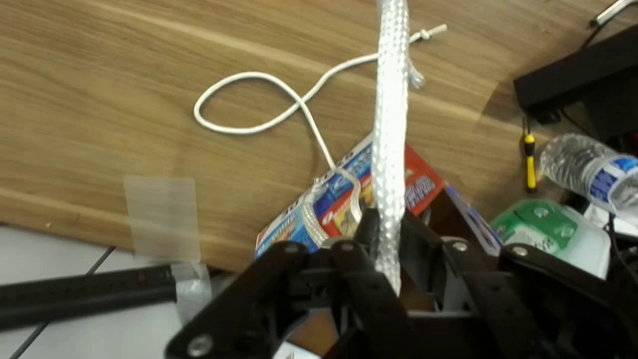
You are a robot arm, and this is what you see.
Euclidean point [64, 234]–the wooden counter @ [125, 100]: 0.23m
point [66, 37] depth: 0.42m
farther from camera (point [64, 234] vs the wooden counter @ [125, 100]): Point [64, 234]
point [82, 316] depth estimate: 0.44m
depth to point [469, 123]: 0.47m
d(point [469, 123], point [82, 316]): 0.53m
